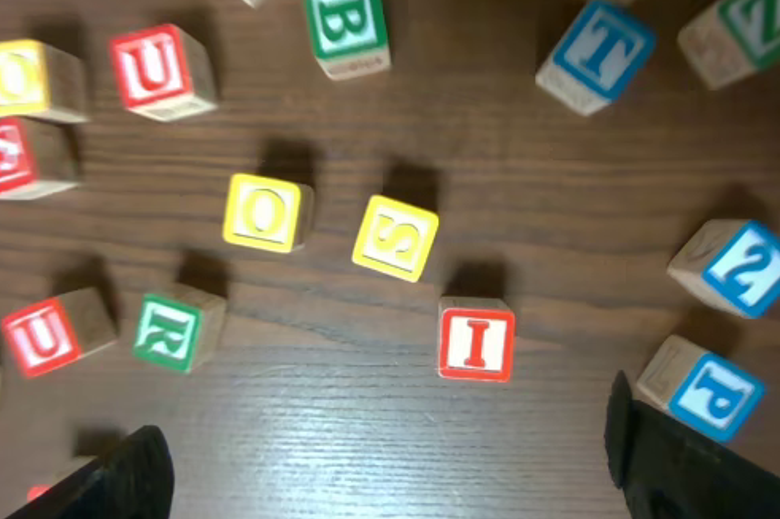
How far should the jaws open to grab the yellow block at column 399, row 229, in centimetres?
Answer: 3.0 centimetres
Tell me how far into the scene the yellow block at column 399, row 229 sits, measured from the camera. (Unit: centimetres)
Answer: 21.4 centimetres
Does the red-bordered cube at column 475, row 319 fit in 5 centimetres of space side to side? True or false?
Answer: True
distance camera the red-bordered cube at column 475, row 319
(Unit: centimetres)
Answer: 21.7 centimetres
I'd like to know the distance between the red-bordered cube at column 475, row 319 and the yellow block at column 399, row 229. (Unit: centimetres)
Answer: 5.0 centimetres
